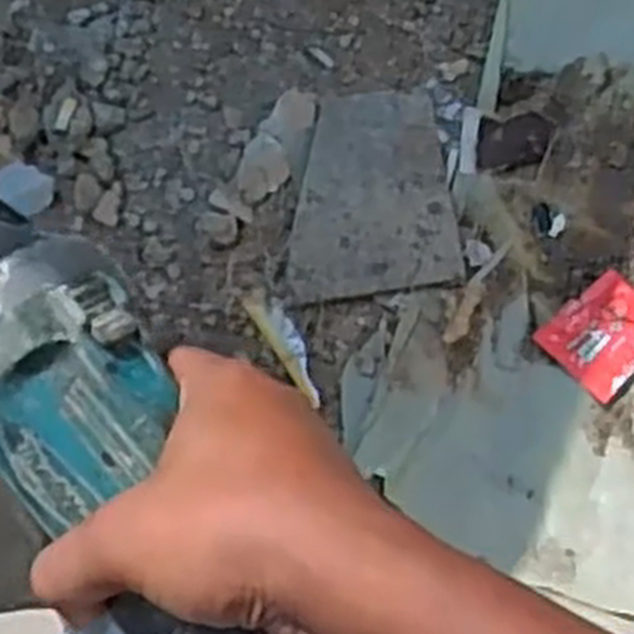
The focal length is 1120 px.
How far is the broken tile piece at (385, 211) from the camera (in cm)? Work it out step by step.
Opposite edges: (370, 92), (370, 296)
Real size: about 14.1 cm
Apparent size = 296 - 92 = 204 px
Distance from the camera = focal length * real size / apparent size = 1120 * 14.1 / 204 = 77.4 cm
